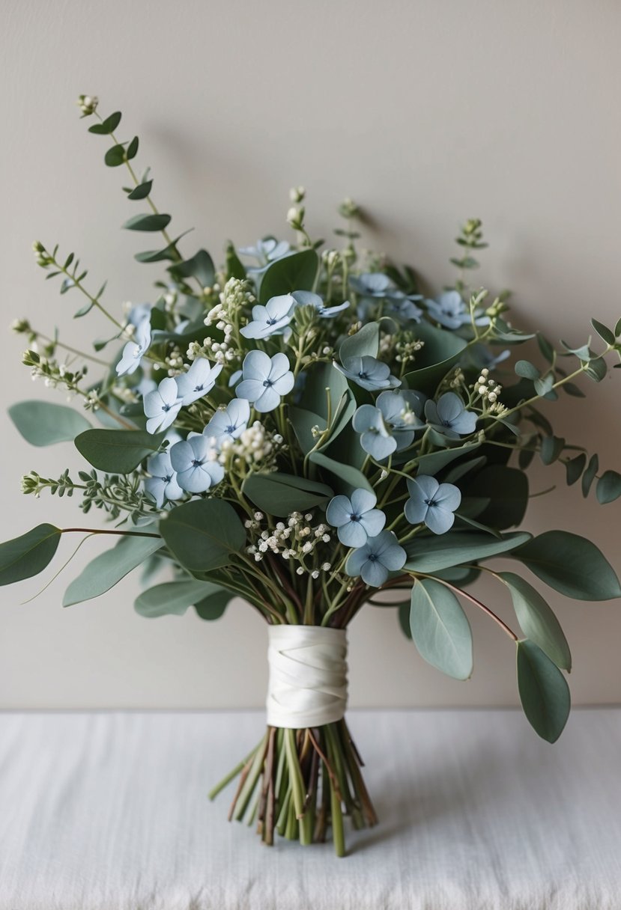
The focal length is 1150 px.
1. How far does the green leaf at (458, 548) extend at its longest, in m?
0.092 metres
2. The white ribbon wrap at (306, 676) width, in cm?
6.1 centimetres
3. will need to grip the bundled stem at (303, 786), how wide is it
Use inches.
5.0 inches
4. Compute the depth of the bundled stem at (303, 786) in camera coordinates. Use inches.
36.1 inches
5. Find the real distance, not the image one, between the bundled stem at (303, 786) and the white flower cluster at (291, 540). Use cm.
20.1 centimetres
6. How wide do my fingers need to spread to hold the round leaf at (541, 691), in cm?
3.5 centimetres
